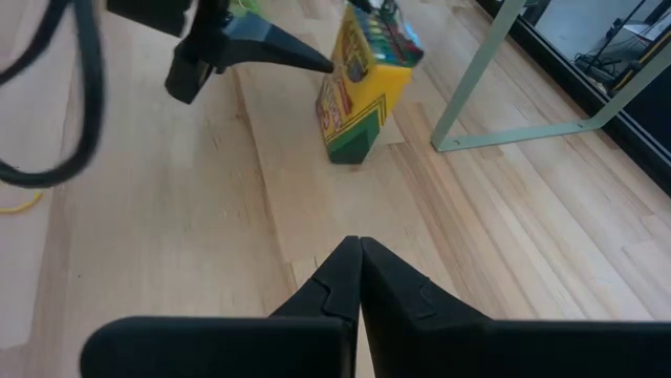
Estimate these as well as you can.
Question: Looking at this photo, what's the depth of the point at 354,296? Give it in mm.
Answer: 66 mm

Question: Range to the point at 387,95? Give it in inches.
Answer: 8.9 in

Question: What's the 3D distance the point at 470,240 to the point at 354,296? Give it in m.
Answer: 0.223 m

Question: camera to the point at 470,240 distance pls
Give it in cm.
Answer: 26.3 cm

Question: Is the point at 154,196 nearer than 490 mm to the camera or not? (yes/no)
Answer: yes

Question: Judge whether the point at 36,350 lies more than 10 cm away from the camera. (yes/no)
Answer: yes

